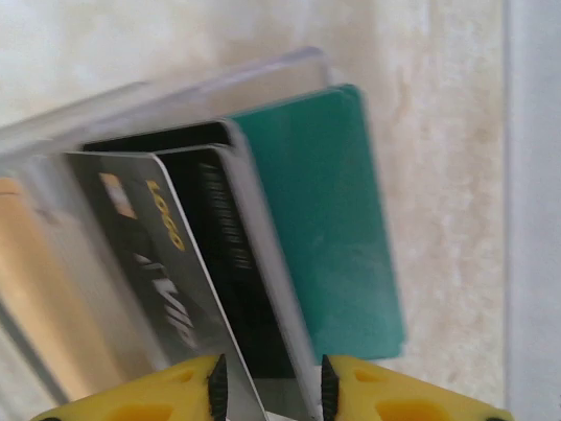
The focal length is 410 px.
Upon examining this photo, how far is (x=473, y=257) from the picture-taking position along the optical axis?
0.306 meters

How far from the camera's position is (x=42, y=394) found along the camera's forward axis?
131mm

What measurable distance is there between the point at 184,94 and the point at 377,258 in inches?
3.46

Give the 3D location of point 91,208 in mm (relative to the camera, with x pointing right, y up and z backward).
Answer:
(-41, 0, -89)

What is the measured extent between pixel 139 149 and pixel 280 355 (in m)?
0.062

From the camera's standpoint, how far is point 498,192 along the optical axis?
313 millimetres

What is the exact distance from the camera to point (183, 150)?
0.085m

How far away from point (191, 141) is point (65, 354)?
0.204 ft

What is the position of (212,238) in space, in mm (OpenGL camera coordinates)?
(-15, -6, -93)

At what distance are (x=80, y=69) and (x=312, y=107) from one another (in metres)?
0.076

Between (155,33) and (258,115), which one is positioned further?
(155,33)

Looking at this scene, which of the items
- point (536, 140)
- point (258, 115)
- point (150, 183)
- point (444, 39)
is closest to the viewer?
point (150, 183)

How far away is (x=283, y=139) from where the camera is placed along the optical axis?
0.101 meters

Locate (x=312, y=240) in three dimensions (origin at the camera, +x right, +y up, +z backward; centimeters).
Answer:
(0.9, -0.8, -10.9)

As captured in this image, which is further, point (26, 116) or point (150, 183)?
point (26, 116)

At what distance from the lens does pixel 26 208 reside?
76mm

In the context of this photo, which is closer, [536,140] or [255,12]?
[255,12]

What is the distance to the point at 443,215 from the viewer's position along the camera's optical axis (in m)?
0.269

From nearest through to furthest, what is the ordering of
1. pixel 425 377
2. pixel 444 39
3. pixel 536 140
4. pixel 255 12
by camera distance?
pixel 255 12, pixel 444 39, pixel 425 377, pixel 536 140

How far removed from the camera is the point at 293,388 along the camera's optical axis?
0.112 metres

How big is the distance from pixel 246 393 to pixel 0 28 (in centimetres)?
11.8

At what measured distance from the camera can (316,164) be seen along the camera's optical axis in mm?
103

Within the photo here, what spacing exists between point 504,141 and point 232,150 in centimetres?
28.5
